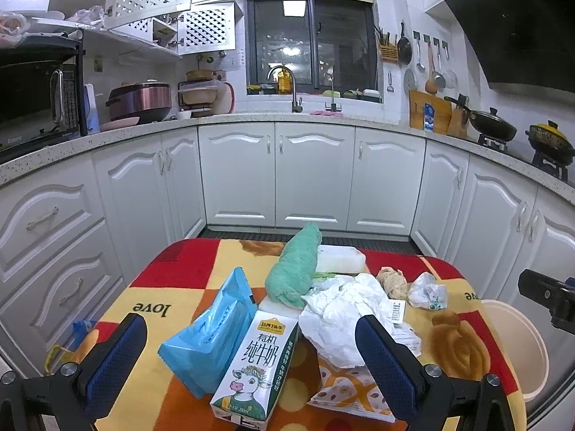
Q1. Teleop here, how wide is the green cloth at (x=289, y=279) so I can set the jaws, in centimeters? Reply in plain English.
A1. To fit around the green cloth at (x=289, y=279), the fingers should spread 4.4 cm.

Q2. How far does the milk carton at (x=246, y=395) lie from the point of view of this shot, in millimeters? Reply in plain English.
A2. The range from the camera to the milk carton at (x=246, y=395) is 175 mm.

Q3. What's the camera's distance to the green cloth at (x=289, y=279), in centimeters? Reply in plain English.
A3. In this image, the depth of the green cloth at (x=289, y=279) is roughly 27.5 cm.

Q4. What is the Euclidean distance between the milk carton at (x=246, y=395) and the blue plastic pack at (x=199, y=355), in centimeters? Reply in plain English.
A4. distance from the milk carton at (x=246, y=395) to the blue plastic pack at (x=199, y=355) is roughly 5.1 cm

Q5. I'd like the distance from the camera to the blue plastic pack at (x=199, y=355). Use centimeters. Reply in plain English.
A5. In camera coordinates, the blue plastic pack at (x=199, y=355) has a depth of 18.9 cm.

